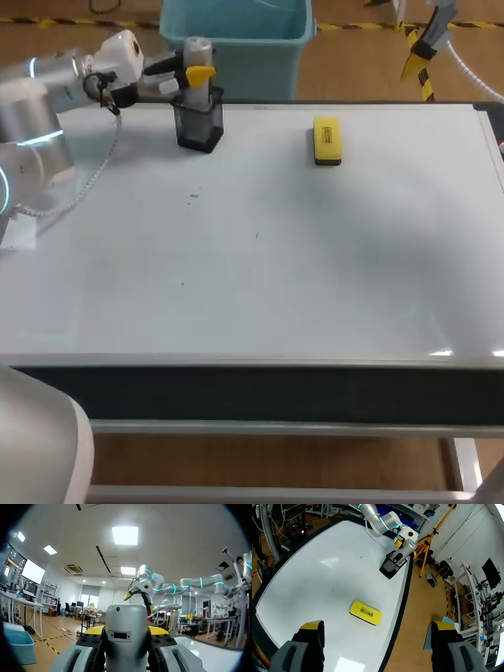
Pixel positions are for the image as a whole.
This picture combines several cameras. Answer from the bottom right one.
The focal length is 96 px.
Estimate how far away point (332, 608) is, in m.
0.300
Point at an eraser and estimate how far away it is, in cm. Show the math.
Location: (366, 612)
Endpoints: (351, 605), (381, 620)
Apparent size = √((381 - 351)² + (620 - 605)²) = 34 px
Physical size ≈ 11.2 cm
Distance from the camera = focal length · physical size / apparent size = 96 · 11.2 / 34 = 31.6 cm
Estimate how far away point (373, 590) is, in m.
0.392
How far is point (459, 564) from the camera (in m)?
2.102
